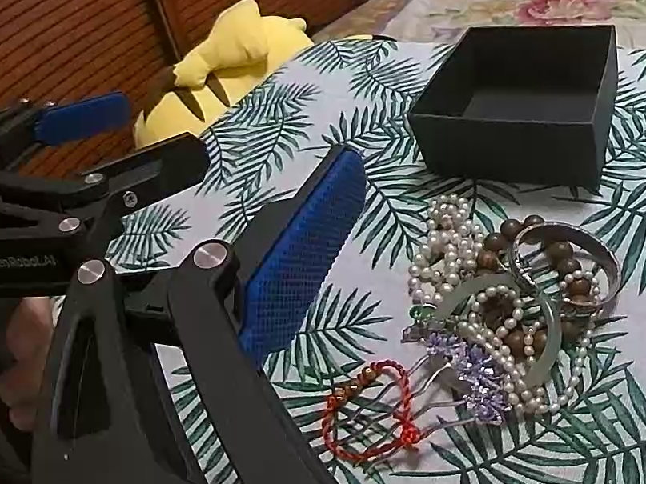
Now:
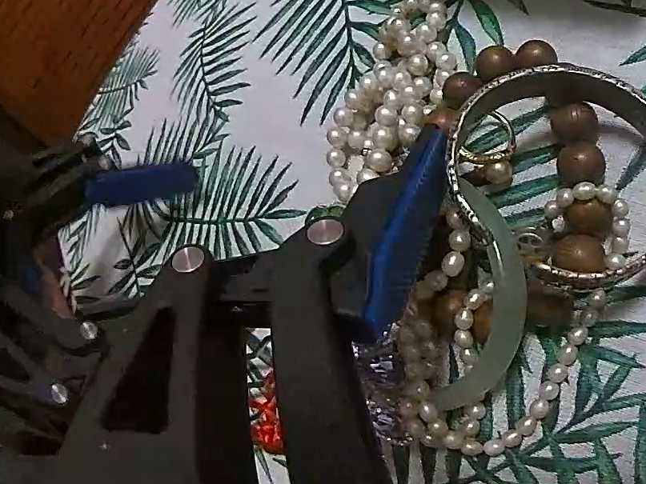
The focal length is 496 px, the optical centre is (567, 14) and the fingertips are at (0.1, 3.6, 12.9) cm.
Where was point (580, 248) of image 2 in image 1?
[580, 299]
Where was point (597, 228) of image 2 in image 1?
[586, 290]
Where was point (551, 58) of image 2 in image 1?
[545, 222]
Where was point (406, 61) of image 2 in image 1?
[453, 229]
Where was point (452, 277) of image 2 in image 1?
[518, 320]
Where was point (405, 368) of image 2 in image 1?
[503, 368]
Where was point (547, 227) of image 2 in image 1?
[559, 297]
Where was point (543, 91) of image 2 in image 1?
[541, 240]
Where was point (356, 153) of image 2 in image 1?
[425, 280]
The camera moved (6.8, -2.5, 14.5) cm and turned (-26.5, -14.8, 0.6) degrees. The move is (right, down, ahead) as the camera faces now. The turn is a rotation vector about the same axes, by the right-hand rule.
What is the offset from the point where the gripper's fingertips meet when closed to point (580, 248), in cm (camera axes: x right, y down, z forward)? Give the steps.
In image 1: (580, 299)
Lens distortion: too large to triangulate
Depth by eye: about 11.1 cm
Right of the camera: about 0.3 cm
Down from the camera: about 5.7 cm
Offset = (right, down, depth) - fingertips = (0.3, 5.7, 11.1) - (0.1, 3.6, 12.9) = (0.2, 2.1, -1.8) cm
Between the fingers? maybe
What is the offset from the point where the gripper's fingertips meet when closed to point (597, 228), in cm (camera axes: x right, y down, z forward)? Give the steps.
In image 1: (586, 290)
Lens distortion: too large to triangulate
Depth by eye: about 11.8 cm
Right of the camera: about 0.8 cm
Down from the camera: about 5.5 cm
Offset = (right, down, depth) - fingertips = (0.8, 5.5, 11.8) - (0.1, 3.6, 12.9) = (0.7, 1.9, -1.1) cm
Between the fingers? maybe
